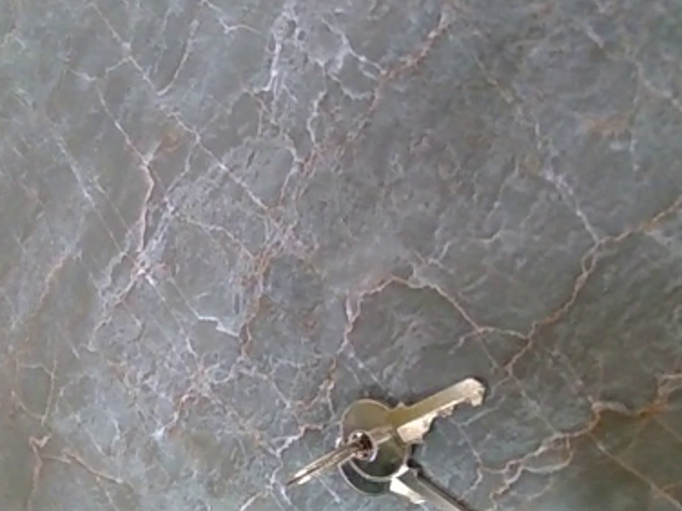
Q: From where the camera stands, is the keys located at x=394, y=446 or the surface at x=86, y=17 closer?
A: keys located at x=394, y=446
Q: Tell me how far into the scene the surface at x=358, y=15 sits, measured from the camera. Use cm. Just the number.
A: 11.1
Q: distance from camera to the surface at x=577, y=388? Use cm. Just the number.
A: 9.6
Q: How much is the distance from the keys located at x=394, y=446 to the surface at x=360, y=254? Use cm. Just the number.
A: 3.3
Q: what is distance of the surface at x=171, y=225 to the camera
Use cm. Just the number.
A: 14.9
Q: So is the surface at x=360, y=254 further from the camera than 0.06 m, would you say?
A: yep
